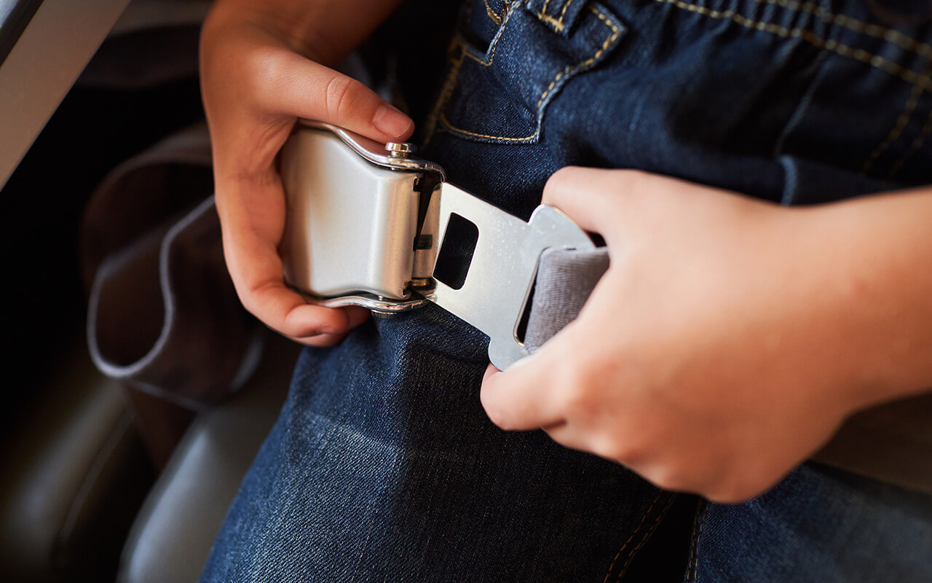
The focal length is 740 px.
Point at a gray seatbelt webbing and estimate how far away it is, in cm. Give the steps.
Pixel: (562, 290)
Endpoints: (526, 346), (588, 249)
Size in pixels = sqrt((588 - 526)**2 + (346 - 249)**2) = 115 px
Physical size ~ 4.6 cm
Depth = focal length * physical size / size in pixels = 740 * 4.6 / 115 = 29.6 cm
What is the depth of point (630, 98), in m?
0.276
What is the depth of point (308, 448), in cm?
38.9
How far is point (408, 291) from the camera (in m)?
0.350
